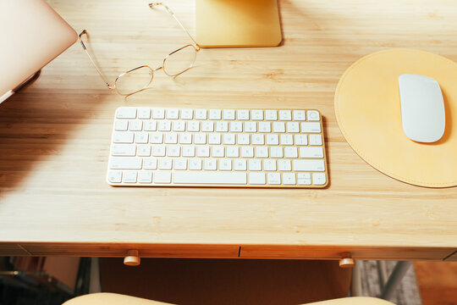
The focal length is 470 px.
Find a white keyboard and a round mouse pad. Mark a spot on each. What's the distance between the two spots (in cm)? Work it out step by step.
White keyboard: pixel (217, 148), depth ≈ 60.3 cm
Round mouse pad: pixel (384, 117), depth ≈ 63.1 cm
Offset across the image ≈ 23.0 cm
Depth offset = 63.1 − 60.3 = 2.8 cm
Distance = √(offset across the image² + depth offset²) = √(23.0² + 2.8²) = 23.2 cm
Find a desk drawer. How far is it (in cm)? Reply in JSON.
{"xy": [126, 246], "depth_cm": 56.8}
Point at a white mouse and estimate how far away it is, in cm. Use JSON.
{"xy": [421, 108], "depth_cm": 62.0}
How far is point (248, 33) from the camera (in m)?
0.682
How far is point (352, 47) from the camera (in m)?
0.683
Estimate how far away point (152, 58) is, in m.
0.672
